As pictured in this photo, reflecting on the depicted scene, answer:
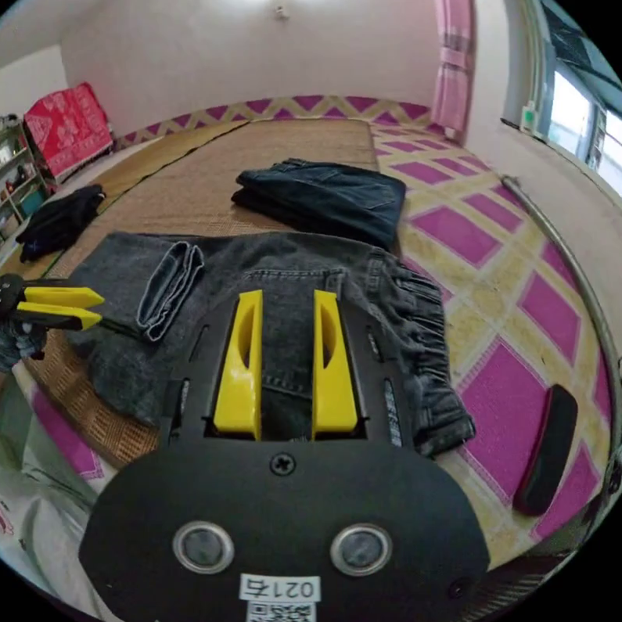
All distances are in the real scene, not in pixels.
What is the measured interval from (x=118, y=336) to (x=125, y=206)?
1.940 feet

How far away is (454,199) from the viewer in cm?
51.8

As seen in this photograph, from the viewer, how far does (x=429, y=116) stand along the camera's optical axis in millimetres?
1158

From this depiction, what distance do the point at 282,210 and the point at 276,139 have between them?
811 mm

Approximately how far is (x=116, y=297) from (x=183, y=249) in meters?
0.16

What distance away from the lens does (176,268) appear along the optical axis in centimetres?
32.7

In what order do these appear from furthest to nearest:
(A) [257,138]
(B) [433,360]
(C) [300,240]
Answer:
(A) [257,138]
(C) [300,240]
(B) [433,360]

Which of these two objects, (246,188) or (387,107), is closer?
(246,188)

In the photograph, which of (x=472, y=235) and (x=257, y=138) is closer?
(x=472, y=235)

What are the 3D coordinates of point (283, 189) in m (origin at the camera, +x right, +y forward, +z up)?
(-0.051, 0.396, 0.240)

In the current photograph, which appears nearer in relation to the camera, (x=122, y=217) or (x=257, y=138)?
(x=122, y=217)

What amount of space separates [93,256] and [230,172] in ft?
1.65

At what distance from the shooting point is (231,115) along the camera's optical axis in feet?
4.56

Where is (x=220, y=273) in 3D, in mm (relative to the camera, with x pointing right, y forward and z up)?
(-142, 323, 58)

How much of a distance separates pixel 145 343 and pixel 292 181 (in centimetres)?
39.0

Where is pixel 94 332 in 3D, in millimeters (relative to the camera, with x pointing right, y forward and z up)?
(-355, 254, -44)

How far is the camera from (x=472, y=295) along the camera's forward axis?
319 millimetres

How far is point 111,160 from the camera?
1278mm

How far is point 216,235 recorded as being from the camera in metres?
0.40

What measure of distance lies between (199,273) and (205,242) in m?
0.07

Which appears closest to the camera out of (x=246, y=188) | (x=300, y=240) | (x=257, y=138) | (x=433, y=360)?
(x=433, y=360)

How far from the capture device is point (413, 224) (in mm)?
428

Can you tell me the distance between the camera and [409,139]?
0.96 m
